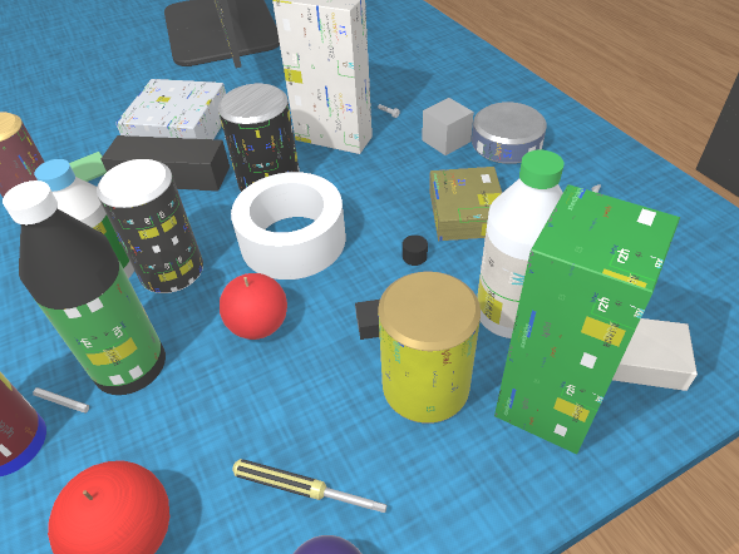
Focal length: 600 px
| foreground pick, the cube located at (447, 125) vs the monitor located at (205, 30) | the cube |
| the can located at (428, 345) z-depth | 41.3 cm |
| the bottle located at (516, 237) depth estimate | 46.0 cm |
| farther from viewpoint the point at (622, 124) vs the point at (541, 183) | the point at (622, 124) |
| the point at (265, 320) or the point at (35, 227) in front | the point at (35, 227) |
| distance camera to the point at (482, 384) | 51.5 cm |
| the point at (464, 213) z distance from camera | 61.7 cm |
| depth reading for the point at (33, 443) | 48.3 cm |
